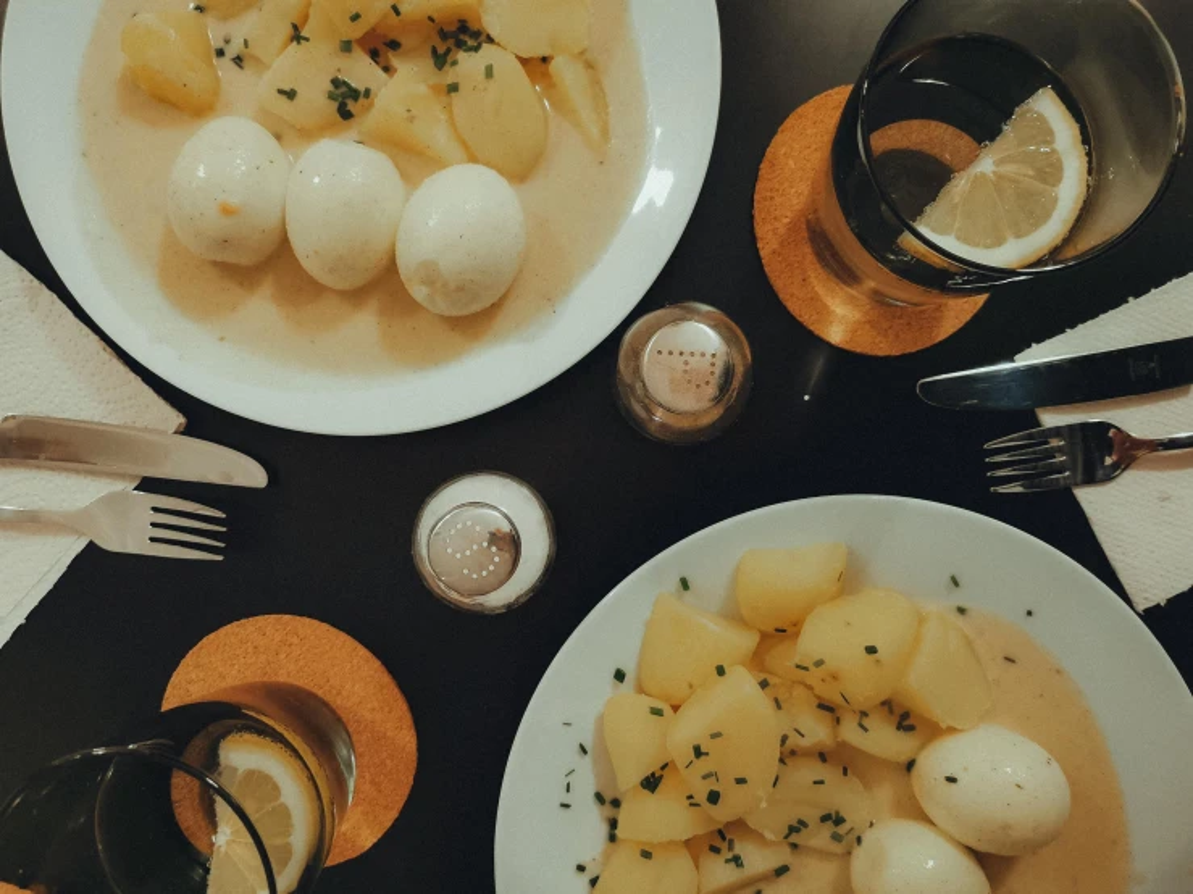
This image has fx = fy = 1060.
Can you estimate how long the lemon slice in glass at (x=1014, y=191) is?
6.6 centimetres
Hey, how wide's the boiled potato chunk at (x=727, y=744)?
3.4 centimetres
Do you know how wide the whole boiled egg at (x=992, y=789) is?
3.8 centimetres
